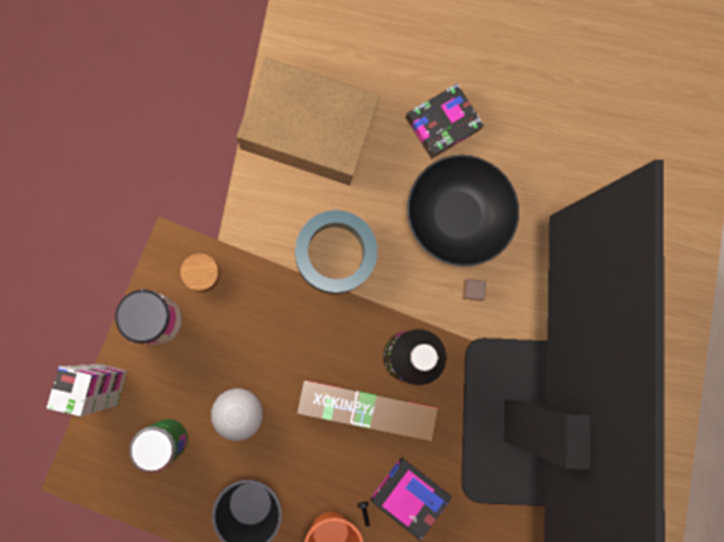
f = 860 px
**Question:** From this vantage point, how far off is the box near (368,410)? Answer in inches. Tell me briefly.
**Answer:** Approximately 44.9 in.

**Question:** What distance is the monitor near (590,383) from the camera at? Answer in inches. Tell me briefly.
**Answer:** 36.2 in.

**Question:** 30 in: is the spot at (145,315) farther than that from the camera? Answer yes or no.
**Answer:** Yes.

